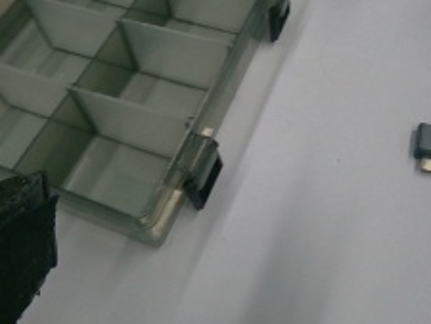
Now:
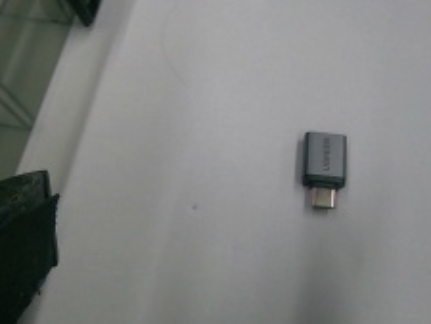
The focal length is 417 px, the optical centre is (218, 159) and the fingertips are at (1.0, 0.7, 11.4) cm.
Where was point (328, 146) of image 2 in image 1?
out of view
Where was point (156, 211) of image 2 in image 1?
[311, 159]
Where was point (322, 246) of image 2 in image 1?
[424, 196]
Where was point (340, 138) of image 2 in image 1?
out of view
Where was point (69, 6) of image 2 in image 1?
[268, 27]
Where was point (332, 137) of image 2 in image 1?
out of view
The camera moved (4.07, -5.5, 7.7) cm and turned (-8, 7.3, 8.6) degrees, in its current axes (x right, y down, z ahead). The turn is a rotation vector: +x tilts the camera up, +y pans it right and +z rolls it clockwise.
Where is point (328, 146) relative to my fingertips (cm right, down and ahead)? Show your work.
In image 1: out of view, so can't triangulate
Estimated depth ≈ 14.5 cm
Right of the camera = (x - centre x) × depth / focal length = (328 - 218) × 14.5 / 417 = 3.8 cm
Down from the camera = (y - centre y) × depth / focal length = (146 - 159) × 14.5 / 417 = -0.5 cm
Offset = (right, down, depth) - fingertips = (3.8, -0.5, 14.5) - (1.0, 0.7, 11.4) = (2.8, -1.2, 3.1) cm
Between the fingers? no
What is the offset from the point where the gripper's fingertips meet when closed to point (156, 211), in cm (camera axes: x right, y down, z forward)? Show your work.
In image 1: (311, 159)
Lens distortion: small
Without the rotation = (311, 159) rotated by (8, -7.3, -8.6) degrees = (252, 91)
Parallax in y = 91 - 211 = -120 px
Pixels from centre = 91 - 159 = -68 px
Depth = (focal length × move down - pixels from centre × move ahead) / parallax = (417 × (-5.5) - (-68) × 7.7) / (-120) = (-2293.5 - (-523.6)) / (-120) = -1769.9 / (-120) = 14.7 cm
Right of the camera = (x - centre x) × depth / focal length = (156 - 218) × 14.7 / 417 = -2.2 cm
Down from the camera = (y - centre y) × depth / focal length = (211 - 159) × 14.7 / 417 = 1.8 cm
Offset = (right, down, depth) - fingertips = (-2.2, 1.8, 14.7) - (1.0, 0.7, 11.4) = (-3.2, 1.1, 3.3) cm
Between the fingers? no
